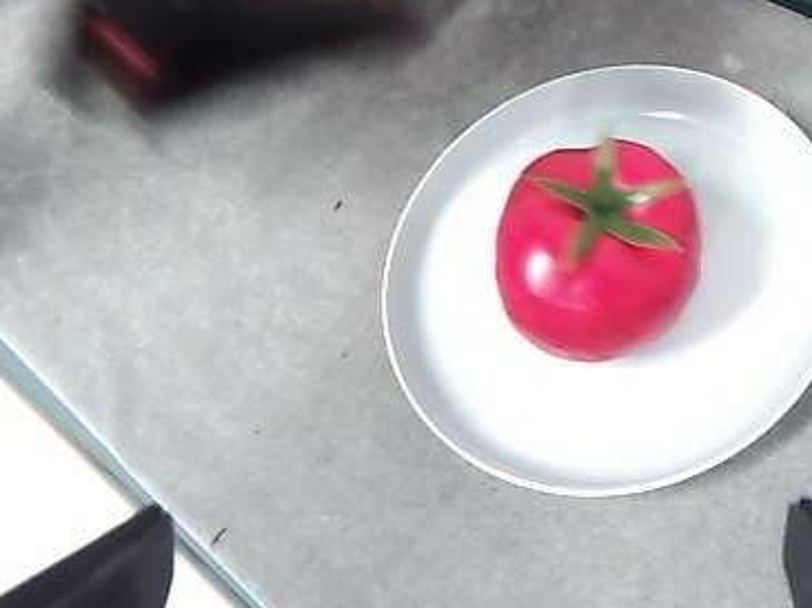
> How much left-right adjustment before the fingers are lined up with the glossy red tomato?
Right 1.6 in
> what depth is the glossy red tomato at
Roughly 13.8 in
